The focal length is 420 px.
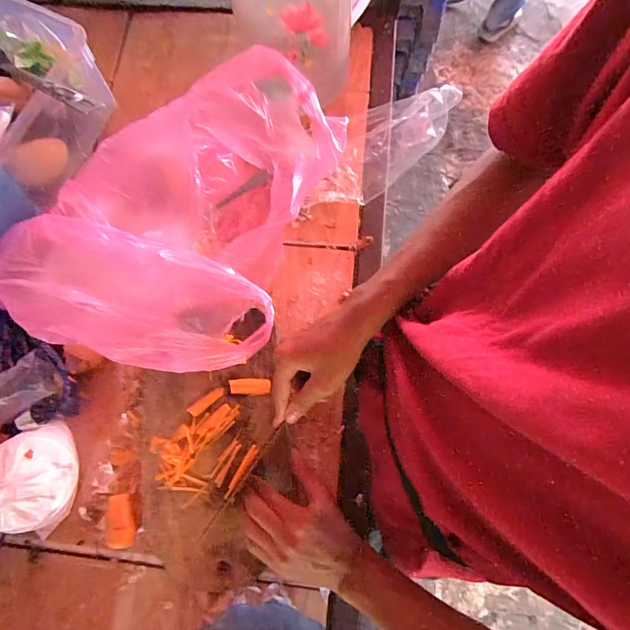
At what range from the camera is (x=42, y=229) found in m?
0.43

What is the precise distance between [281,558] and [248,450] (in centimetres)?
11.6

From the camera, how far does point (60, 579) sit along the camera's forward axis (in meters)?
0.45

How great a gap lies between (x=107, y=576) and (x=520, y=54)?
235.1 cm

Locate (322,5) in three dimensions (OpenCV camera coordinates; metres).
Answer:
(0.008, -0.337, 0.462)

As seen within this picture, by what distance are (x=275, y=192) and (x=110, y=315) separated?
0.25 m

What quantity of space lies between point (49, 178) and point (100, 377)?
0.921ft

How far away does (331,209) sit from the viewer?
56.3 centimetres

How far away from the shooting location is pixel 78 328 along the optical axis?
385 millimetres

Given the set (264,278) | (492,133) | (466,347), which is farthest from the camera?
(264,278)

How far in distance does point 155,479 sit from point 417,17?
103.0cm

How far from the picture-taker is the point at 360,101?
625 mm

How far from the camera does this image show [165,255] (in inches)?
14.89

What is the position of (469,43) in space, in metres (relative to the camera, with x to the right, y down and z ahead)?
(0.693, -1.217, 1.912)

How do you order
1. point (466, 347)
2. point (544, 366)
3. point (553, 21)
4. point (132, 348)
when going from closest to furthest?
point (544, 366) < point (466, 347) < point (132, 348) < point (553, 21)

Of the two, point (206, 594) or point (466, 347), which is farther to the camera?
point (206, 594)

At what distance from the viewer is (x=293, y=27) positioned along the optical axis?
475 millimetres

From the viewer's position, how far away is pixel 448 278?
0.35 metres

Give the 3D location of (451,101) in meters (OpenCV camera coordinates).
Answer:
(0.152, -0.237, 0.472)

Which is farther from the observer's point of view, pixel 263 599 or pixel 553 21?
pixel 553 21

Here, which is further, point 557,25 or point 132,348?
point 557,25

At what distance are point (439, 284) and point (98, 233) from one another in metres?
0.34

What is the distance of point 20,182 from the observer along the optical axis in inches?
20.75
